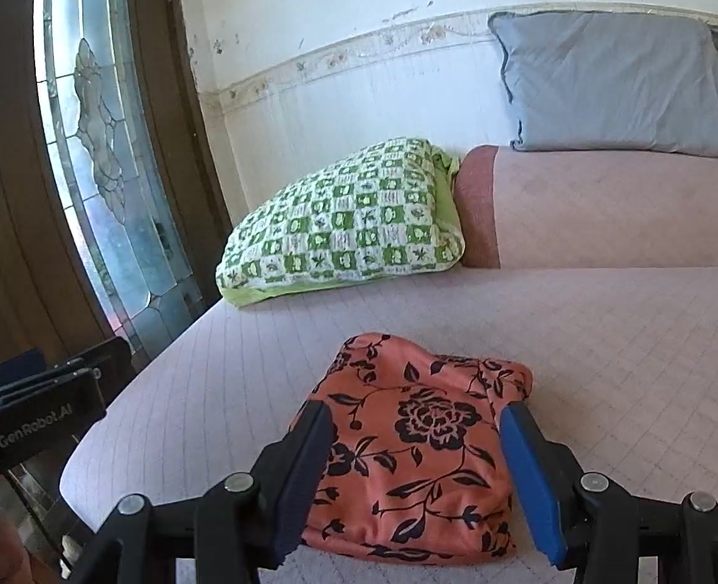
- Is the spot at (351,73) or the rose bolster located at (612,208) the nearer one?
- the rose bolster located at (612,208)
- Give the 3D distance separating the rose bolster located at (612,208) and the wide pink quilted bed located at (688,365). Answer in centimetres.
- 39.0cm
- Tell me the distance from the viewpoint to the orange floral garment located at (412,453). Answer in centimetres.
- 31.2cm
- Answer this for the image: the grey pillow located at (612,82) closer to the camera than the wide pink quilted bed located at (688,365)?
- no
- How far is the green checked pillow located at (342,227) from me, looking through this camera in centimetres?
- 73.3cm
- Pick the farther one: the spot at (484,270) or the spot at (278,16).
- the spot at (278,16)
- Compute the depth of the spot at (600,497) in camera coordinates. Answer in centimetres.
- 6.4cm
